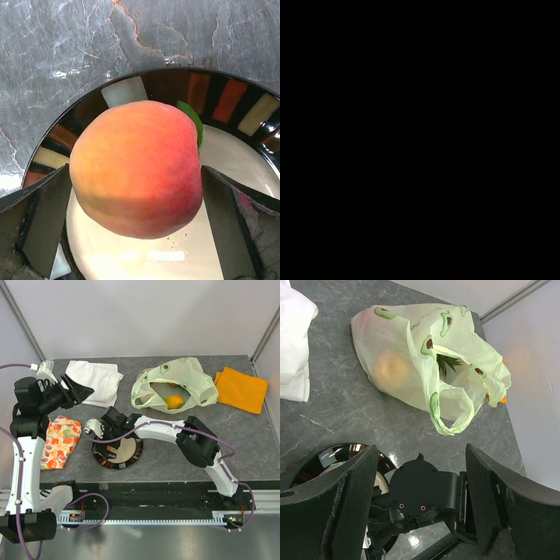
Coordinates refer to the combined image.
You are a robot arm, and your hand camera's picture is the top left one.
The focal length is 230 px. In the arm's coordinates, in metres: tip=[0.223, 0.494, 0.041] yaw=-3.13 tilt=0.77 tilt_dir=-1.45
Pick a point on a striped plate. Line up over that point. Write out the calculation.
Striped plate: pixel (227, 96)
Going straight down, the gripper lands at: (136, 172)
Error right in the image ≈ 0.056 m
Error up in the image ≈ 0.048 m
Image right, in the arm's axes = (cos(yaw), sin(yaw)) = (cos(-3.13), sin(-3.13)) = (-1.000, -0.012)
Image up, in the arm's axes = (-sin(yaw), cos(yaw)) = (0.012, -1.000)
Move = error right · image right + error up · image up = 0.056 · (-1.000, -0.012) + 0.048 · (0.012, -1.000) = (-0.055, -0.049) m
New position = tip + move = (0.223, 0.494) + (-0.055, -0.049) = (0.168, 0.445) m
Distance to move = √((-0.055)² + (-0.049)²) = 0.074 m
Already lined up (within 0.02 m)? 0.074 ≥ 0.02, so no
